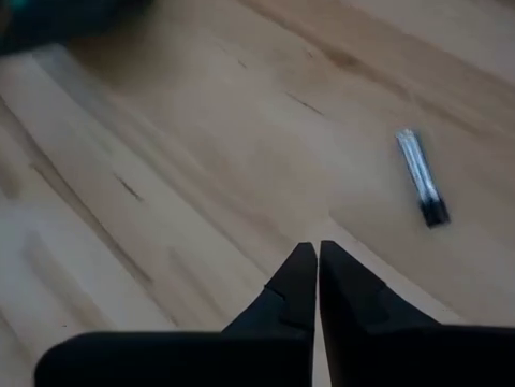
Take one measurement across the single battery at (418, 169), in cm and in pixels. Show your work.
Actual size ≈ 4.6 cm
Edges: (403, 130), (439, 224)
Size in pixels = sqrt((439 - 403)^2 + (224 - 130)^2) = 101 px
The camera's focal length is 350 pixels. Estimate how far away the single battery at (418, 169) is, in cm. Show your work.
Depth = focal length * actual size / size in pixels = 350 * 4.6 / 101 = 15.9 cm
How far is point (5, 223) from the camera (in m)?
0.306
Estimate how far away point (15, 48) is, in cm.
22.8
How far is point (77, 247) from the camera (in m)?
0.266
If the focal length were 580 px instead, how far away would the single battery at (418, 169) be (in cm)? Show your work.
Depth = focal length * actual size / size in pixels = 580 * 4.6 / 101 = 26.4 cm
